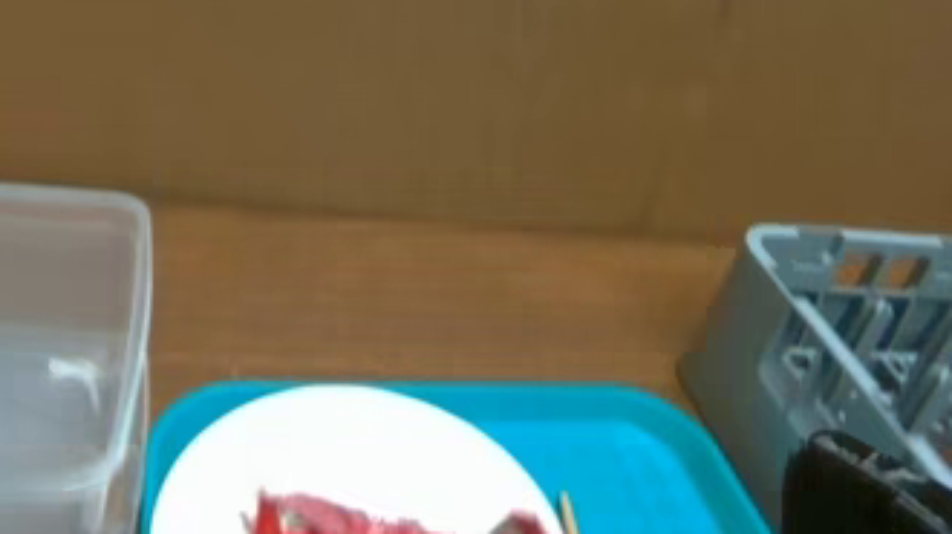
from the fingertips, is the plate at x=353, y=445 under 20 cm away
(yes/no)
no
